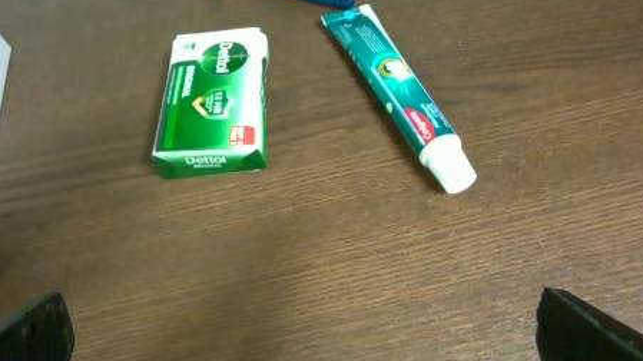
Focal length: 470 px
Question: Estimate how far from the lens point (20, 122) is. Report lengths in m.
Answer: About 0.279 metres.

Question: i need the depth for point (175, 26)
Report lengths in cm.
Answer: About 31.6 centimetres.

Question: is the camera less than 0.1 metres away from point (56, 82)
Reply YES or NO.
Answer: NO

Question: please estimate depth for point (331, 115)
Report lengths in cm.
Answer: I'd say 27.0 centimetres.

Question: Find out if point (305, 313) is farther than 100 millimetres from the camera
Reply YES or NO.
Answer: YES

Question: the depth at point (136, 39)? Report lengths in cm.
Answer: Around 31.2 centimetres.

